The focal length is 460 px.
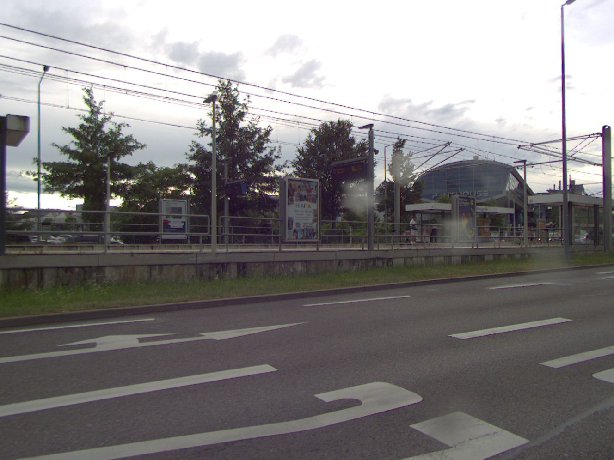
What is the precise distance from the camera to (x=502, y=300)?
1005 centimetres

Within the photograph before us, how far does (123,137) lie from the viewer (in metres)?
32.5

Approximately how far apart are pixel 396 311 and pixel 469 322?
129cm

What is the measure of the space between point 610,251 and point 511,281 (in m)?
14.7

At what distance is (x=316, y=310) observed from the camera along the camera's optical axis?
8.38m

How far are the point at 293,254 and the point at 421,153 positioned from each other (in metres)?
23.1

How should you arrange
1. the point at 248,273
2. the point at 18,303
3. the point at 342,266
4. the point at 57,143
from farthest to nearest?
the point at 57,143 → the point at 342,266 → the point at 248,273 → the point at 18,303

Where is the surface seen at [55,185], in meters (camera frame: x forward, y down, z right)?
(30.95, -3.02, -17.76)

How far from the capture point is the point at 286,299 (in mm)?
9616

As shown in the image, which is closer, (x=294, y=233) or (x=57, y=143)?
(x=294, y=233)

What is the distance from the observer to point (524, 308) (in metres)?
9.16

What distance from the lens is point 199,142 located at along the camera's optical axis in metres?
40.4

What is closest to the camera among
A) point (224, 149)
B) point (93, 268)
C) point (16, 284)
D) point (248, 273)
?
point (16, 284)

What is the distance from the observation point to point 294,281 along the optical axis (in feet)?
37.3

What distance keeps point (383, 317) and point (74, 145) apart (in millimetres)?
32316

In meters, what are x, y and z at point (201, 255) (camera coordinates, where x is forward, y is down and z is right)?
(11.49, 0.62, -2.71)

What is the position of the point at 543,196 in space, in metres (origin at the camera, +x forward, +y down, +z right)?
(26.07, -1.79, 12.97)

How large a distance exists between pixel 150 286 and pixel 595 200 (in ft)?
89.4

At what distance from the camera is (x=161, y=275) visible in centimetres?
1056

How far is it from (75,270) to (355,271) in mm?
7772

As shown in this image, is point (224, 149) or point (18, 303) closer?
point (18, 303)

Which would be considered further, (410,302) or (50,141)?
(50,141)

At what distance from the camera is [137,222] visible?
40.7 metres
